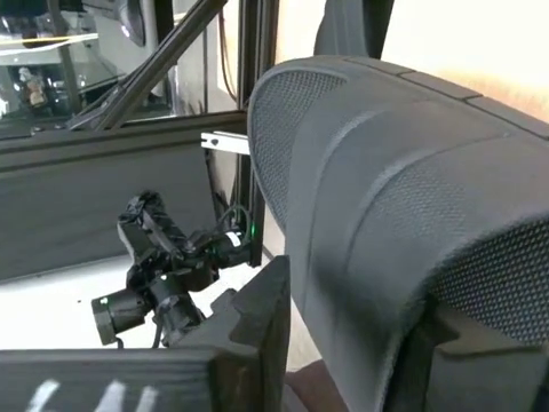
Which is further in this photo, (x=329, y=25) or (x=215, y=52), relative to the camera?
(x=215, y=52)

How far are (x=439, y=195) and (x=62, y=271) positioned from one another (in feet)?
10.294

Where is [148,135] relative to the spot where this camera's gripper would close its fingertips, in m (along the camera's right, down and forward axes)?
(-0.170, -0.105, 0.353)

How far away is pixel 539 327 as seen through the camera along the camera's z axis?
0.314ft

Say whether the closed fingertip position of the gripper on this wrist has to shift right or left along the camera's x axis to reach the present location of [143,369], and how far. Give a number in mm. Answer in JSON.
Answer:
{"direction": "left", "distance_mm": 27}

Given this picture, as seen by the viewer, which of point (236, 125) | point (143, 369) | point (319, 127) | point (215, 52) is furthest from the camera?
point (215, 52)

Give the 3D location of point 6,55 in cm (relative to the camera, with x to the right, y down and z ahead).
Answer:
(-201.9, -113.4, 285.0)

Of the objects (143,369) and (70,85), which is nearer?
(143,369)

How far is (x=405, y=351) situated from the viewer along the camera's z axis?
0.067m

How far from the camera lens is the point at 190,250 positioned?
0.631 metres

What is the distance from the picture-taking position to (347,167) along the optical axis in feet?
0.322

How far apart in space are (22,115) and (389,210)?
12.366ft

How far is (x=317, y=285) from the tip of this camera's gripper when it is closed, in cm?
0.6

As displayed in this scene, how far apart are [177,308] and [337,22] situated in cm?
40.7

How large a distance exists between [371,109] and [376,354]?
6.5 centimetres

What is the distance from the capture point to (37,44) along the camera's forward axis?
9.507ft

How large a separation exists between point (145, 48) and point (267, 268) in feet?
2.666

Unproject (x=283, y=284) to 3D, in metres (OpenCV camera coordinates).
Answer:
(0.002, 0.018, 0.084)

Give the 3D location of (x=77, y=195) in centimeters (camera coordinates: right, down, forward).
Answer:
(-153.0, -8.5, 293.0)

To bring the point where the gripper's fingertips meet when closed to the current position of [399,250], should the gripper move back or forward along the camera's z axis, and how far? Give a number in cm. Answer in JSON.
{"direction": "back", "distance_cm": 3.0}

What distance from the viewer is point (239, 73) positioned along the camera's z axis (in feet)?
1.827

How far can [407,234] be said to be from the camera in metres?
0.078

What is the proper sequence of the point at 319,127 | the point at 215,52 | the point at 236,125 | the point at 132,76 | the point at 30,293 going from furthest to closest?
the point at 30,293 → the point at 215,52 → the point at 236,125 → the point at 132,76 → the point at 319,127

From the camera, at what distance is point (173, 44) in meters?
0.438

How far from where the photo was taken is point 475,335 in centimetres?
6.0

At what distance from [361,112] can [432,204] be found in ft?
0.130

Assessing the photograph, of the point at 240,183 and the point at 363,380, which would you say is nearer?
the point at 363,380
